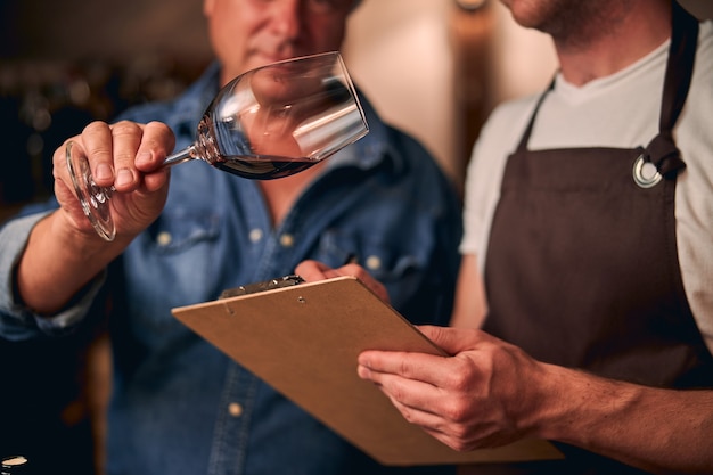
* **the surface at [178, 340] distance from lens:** 1.30 m.
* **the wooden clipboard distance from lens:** 1.01 m.
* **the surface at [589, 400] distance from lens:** 0.96 m.
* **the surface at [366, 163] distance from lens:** 1.38 m.
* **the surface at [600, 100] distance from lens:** 1.11 m.
